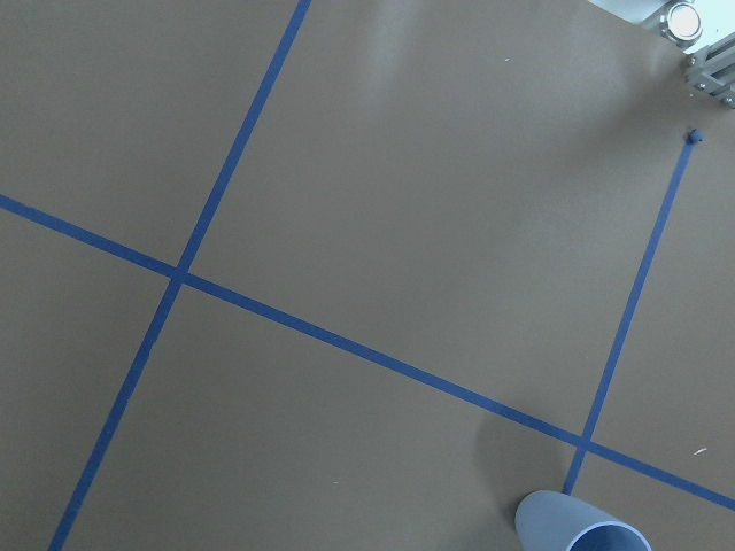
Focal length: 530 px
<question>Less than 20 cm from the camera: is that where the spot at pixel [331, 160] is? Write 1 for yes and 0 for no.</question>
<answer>0</answer>
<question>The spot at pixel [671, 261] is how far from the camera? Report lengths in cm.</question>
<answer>approximately 52.7 cm</answer>
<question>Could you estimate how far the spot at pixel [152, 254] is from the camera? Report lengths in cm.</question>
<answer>approximately 44.9 cm</answer>
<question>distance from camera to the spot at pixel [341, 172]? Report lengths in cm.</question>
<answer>approximately 47.8 cm</answer>
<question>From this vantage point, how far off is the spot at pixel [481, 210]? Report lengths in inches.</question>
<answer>approximately 19.6 in</answer>
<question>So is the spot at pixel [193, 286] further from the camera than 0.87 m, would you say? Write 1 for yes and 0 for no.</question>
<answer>0</answer>
